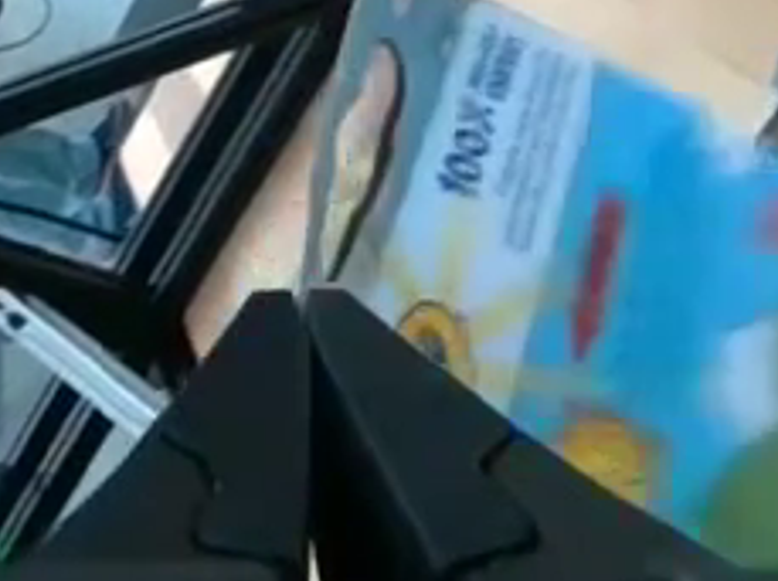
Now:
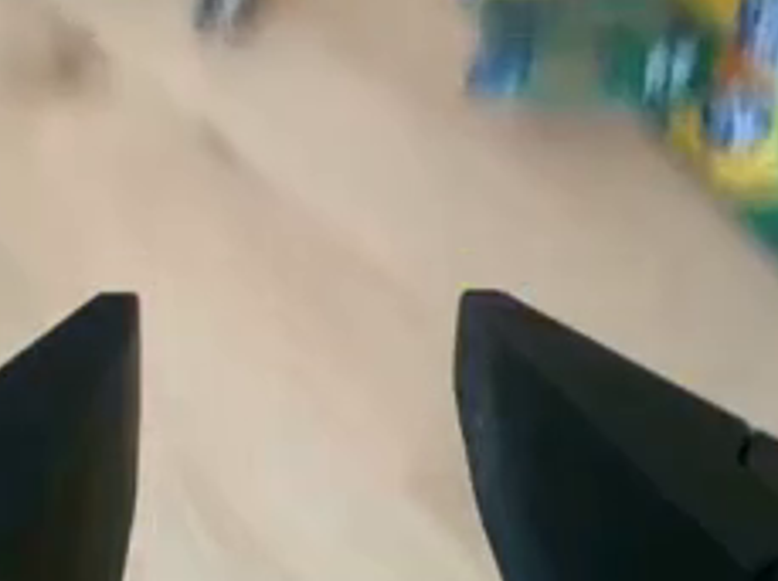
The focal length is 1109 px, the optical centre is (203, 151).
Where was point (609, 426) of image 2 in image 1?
on the gripper
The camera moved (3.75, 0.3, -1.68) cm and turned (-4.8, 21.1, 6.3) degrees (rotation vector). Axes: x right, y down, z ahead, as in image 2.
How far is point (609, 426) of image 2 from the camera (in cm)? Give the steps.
Same point in image 1: it moves with the camera, so can't triangulate
Depth ≈ 7.5 cm
